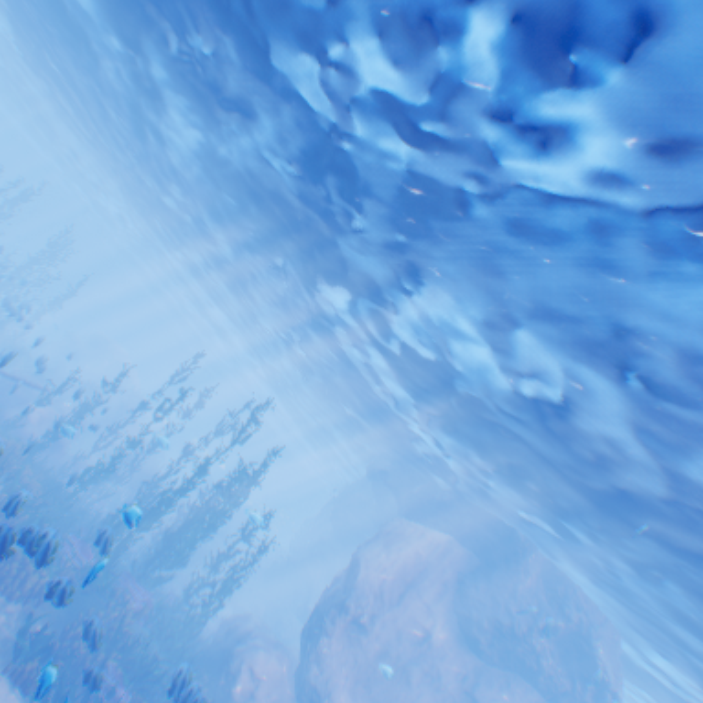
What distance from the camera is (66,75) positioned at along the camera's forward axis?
1064 inches

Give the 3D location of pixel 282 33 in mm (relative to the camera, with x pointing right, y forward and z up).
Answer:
(-1422, 11202, 6574)

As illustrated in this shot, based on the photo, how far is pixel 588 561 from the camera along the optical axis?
21.8 metres

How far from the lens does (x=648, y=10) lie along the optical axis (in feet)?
20.2

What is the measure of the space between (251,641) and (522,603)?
10115mm

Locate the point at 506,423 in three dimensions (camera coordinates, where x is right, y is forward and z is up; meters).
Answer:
(4.44, 18.07, -1.95)

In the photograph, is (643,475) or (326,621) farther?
(326,621)

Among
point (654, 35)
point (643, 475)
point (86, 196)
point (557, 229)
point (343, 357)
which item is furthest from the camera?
point (86, 196)

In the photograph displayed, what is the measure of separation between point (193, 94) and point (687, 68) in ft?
47.5

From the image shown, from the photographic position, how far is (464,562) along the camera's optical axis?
25.5 meters

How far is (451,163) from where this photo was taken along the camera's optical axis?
34.7 feet

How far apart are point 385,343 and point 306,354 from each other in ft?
38.0

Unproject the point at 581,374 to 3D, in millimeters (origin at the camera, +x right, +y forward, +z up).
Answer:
(4758, 12914, -363)

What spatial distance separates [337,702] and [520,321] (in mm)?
14970

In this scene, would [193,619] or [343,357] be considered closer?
[193,619]

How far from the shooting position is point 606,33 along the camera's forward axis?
21.9ft

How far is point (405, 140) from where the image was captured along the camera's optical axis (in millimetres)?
11008

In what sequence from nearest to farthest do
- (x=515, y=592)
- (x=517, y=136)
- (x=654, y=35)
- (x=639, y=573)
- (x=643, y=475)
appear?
(x=654, y=35), (x=517, y=136), (x=643, y=475), (x=639, y=573), (x=515, y=592)

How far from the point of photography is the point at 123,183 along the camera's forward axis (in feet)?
120

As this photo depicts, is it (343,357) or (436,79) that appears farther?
(343,357)

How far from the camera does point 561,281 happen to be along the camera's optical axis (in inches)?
431

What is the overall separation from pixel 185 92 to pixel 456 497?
21.1m

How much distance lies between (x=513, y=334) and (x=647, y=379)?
9.98 ft
